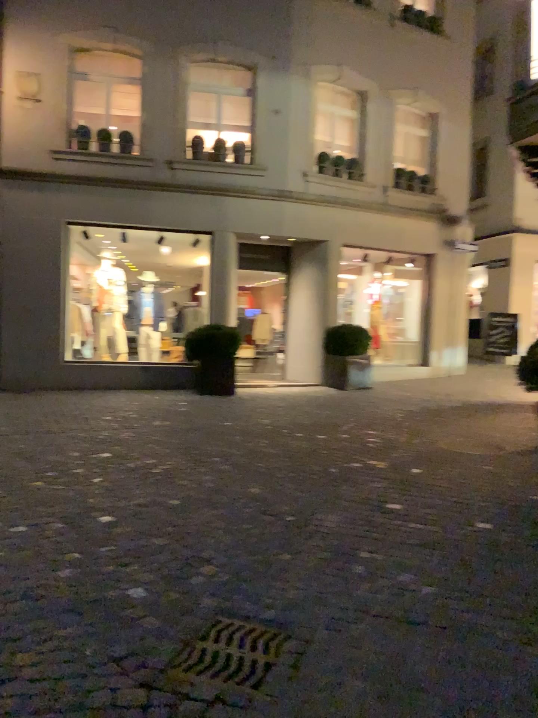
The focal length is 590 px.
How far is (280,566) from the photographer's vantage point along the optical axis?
10.6 ft

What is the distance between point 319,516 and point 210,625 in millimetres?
1512

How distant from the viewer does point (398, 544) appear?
11.6 ft

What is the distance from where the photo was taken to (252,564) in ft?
10.7

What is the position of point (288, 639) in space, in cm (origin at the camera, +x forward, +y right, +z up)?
(252, 9, -122)

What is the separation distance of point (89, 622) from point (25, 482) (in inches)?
79.8

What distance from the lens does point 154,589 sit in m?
2.92

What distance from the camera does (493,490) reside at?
14.9ft

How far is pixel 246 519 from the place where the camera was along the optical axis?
3.92 metres

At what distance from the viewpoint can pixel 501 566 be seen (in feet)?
10.6

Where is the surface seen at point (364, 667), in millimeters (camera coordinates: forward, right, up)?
(2311, 375, -1230)

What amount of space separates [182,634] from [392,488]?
96.6 inches

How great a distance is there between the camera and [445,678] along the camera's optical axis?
223 cm

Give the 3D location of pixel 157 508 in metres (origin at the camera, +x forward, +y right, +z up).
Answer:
(4.04, -0.76, -1.06)

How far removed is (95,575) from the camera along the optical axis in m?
3.02
